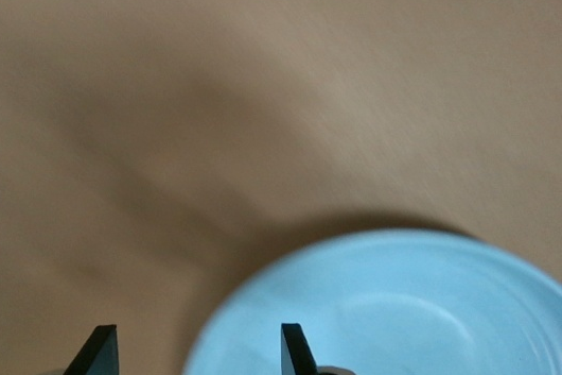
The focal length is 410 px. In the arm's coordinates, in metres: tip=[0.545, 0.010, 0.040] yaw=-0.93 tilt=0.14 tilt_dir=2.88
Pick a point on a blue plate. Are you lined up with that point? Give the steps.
Blue plate: pixel (440, 311)
Going straight down, the gripper lands at: (213, 291)
Gap right in the image ≈ 0.111 m
Gap up in the image ≈ -0.005 m
Image right, in the arm's axes = (cos(yaw), sin(yaw)) = (cos(-0.93), sin(-0.93)) = (0.598, -0.802)
Image up, in the arm's axes = (-sin(yaw), cos(yaw)) = (0.802, 0.598)
Move = gap right × image right + gap up × image up = 0.111 × (0.598, -0.802) + (-0.005) × (0.802, 0.598) = (0.062, -0.092) m
Goal = tip + move = (0.545, 0.010) + (0.062, -0.092) = (0.607, -0.082) m
Distance to move = √(0.062² + (-0.092)²) = 0.111 m
Lined up (within 0.02 m)? 0.111 ≥ 0.02, so no
